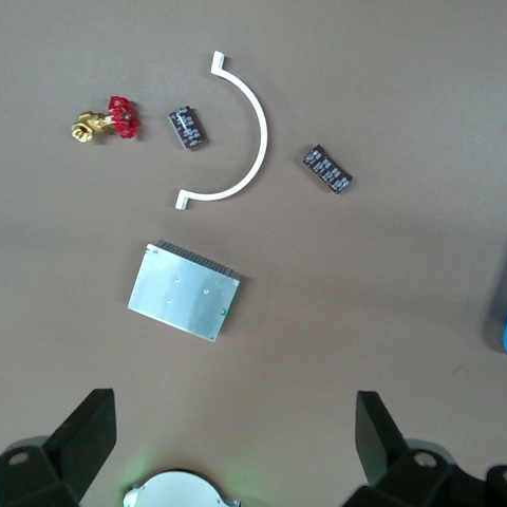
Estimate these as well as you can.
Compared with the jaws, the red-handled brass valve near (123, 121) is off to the left.
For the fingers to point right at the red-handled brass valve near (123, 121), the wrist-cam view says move up.
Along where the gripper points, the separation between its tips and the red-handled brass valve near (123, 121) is 348 mm.
